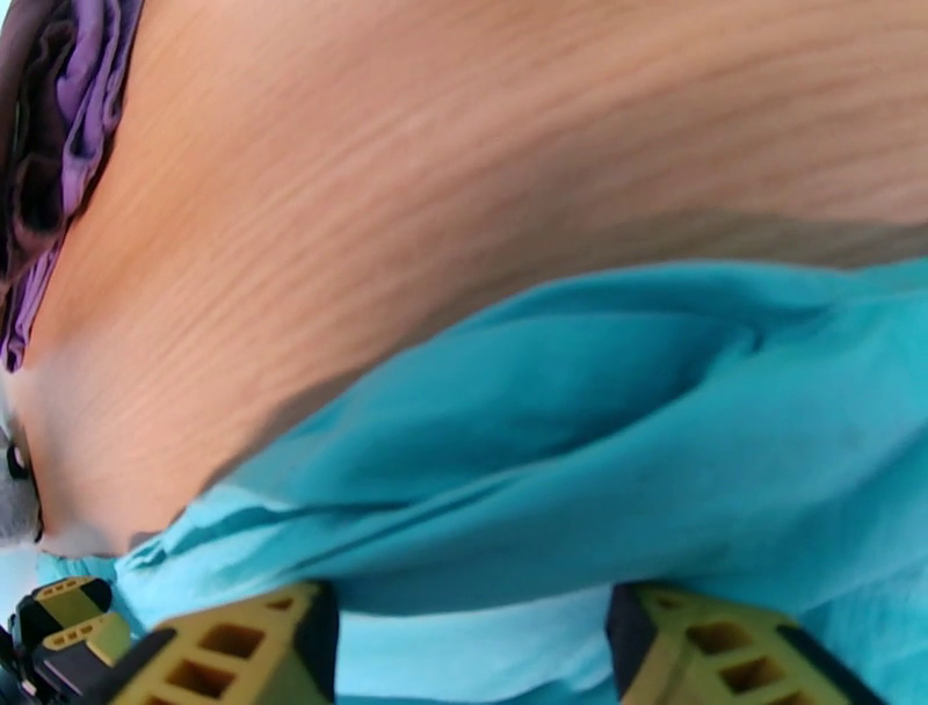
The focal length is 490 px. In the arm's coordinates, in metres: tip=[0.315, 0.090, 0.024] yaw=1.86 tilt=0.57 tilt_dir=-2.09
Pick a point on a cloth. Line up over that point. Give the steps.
Cloth: at (710, 427)
Going straight down, the gripper lands at: (490, 604)
Offset right in the picture ~ 0.039 m
Offset up in the picture ~ 0.040 m
Picture right, in the arm's axes = (cos(yaw), sin(yaw)) = (cos(1.86), sin(1.86)) = (-0.285, 0.958)
Picture up, in the arm's axes = (-sin(yaw), cos(yaw)) = (-0.958, -0.285)
Move = offset right * picture right + offset up * picture up = 0.039 * (-0.285, 0.958) + 0.040 * (-0.958, -0.285) = (-0.049, 0.026) m
Target = tip + move = (0.315, 0.090) + (-0.049, 0.026) = (0.266, 0.116) m
Distance to move = sqrt((-0.049)**2 + 0.026**2) = 0.055 m
Lined up to begin with (within 0.02 m)? 0.055 >= 0.02, so no
